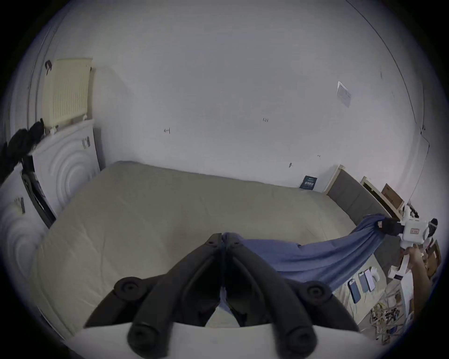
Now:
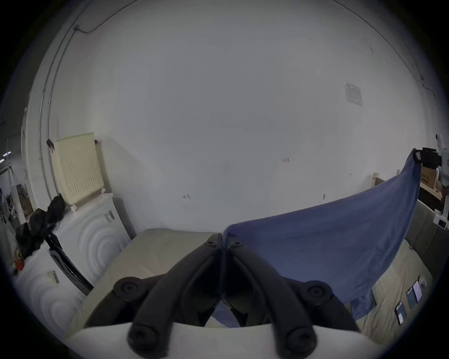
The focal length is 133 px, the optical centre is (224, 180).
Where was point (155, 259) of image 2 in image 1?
[124, 185]
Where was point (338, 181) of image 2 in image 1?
[306, 158]
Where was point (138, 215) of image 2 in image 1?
[113, 145]
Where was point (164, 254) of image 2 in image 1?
[134, 182]
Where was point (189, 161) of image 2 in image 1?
[179, 97]
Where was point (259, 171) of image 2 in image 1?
[239, 123]
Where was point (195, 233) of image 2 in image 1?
[166, 169]
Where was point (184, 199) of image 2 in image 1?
[164, 132]
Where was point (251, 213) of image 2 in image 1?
[222, 159]
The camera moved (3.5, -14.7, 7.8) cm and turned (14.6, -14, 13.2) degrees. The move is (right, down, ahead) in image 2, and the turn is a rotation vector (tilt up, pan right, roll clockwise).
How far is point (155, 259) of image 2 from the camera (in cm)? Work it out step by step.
Match in image 1: (124, 185)
Lens distortion: too large to triangulate
Depth ≈ 60.2 cm
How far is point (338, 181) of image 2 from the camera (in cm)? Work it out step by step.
Match in image 1: (306, 158)
Lens distortion: too large to triangulate
Depth ≈ 74.8 cm
